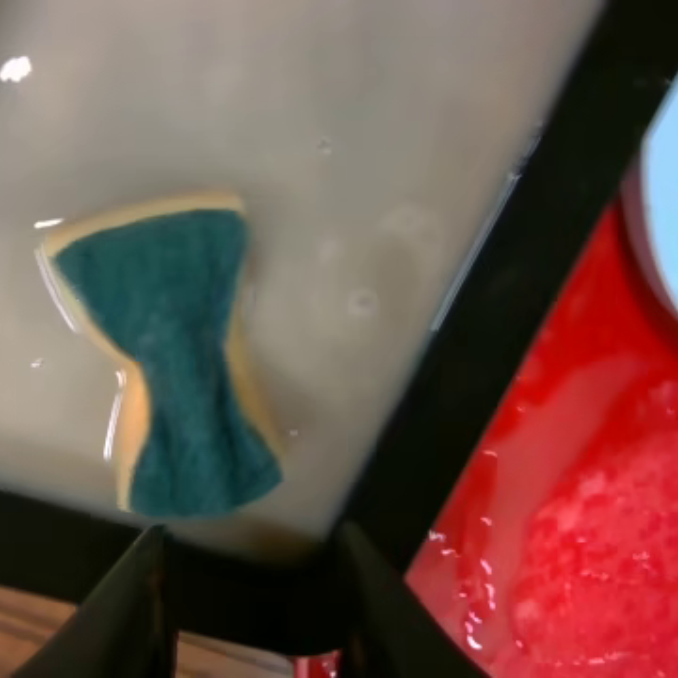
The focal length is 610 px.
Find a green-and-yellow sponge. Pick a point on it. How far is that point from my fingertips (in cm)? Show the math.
Where the fingertips would meet: at (250, 557), depth ≈ 9.5 cm
Green-and-yellow sponge: at (191, 358), depth ≈ 18.0 cm
Forward = object depth - fingertip depth = 18.0 - 9.5 = 8.5 cm
Right of the fingertips ≈ -1.8 cm
Down from the fingertips ≈ -2.8 cm
Distance = sqrt(forward^2 + right^2 + down^2) = sqrt(8.5^2 + (-1.8)^2 + (-2.8)^2) = 9.1 cm
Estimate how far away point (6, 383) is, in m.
0.182
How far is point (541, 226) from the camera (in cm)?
19.2
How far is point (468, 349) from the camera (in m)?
0.200
